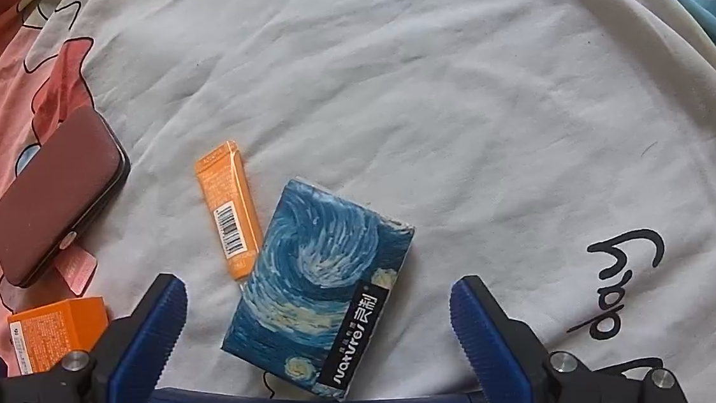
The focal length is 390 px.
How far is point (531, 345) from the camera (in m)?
0.07
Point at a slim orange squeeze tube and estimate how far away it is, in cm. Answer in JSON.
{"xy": [221, 168], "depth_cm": 16.3}
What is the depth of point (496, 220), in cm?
13.1
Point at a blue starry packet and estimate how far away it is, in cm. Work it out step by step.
Position in the image: (321, 281)
Edges: (255, 263), (379, 317)
Span in pixels = sqrt((379 - 255)^2 + (317 - 263)^2) = 135 px
Real span: about 4.4 cm
Distance from the camera = focal length * real span / span in pixels = 390 * 4.4 / 135 = 12.7 cm
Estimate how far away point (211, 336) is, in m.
0.15
